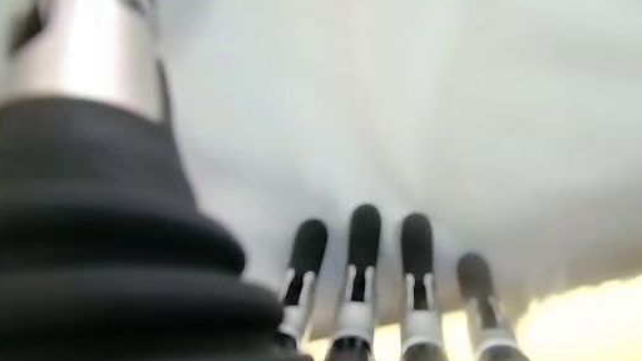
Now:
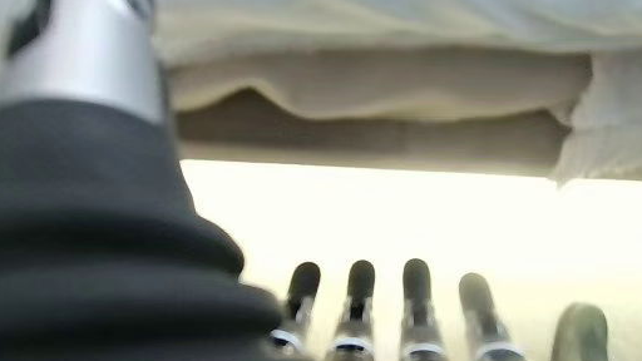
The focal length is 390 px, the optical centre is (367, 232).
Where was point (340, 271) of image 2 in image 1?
out of view
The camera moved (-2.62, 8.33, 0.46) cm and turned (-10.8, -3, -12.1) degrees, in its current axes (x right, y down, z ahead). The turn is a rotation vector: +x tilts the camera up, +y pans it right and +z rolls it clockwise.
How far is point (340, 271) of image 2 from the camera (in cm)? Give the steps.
Match in image 1: out of view, so can't triangulate
Depth ≈ 45.6 cm
